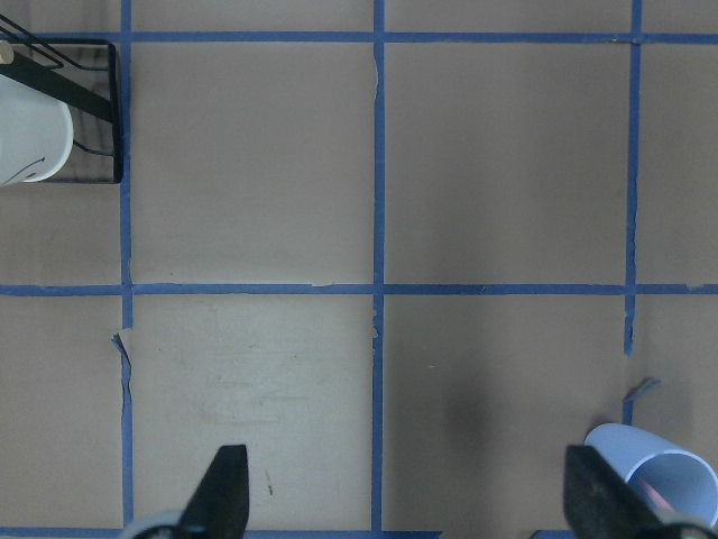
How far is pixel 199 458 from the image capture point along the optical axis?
1.650ft

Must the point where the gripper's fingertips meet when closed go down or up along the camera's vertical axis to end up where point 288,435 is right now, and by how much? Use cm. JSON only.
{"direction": "down", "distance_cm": 10.0}

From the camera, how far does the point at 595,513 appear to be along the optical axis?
126mm

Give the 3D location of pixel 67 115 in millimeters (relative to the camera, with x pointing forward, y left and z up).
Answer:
(411, 233, 124)

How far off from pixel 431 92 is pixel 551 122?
11.8 centimetres

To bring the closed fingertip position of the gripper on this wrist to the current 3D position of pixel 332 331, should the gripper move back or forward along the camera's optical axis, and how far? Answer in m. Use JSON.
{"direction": "forward", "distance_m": 0.339}

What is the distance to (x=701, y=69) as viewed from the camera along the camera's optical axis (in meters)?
0.493

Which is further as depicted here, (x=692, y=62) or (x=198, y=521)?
(x=692, y=62)

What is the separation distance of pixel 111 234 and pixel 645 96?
0.525 m

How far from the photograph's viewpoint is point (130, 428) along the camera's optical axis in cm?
50.2

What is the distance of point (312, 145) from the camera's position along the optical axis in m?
0.495

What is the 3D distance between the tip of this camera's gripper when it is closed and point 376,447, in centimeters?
36.0

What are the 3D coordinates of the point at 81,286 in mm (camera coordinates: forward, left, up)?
(498, 269, -15)

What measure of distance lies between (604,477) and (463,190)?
1.294 feet

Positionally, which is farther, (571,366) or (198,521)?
(571,366)

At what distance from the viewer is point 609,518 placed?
0.388ft

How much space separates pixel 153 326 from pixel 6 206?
0.181 m

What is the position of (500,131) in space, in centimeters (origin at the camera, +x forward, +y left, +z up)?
(49.4, -13.2, 13.3)

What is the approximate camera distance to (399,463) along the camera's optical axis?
503 millimetres

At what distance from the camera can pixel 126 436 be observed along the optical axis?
502 millimetres

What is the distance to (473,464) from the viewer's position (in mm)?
503

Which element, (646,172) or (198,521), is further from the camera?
(646,172)

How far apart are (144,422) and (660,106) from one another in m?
0.580

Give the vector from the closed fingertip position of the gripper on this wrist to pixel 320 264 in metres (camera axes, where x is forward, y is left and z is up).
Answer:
(0.338, 0.052, 0.064)

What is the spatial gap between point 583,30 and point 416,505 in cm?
48.1
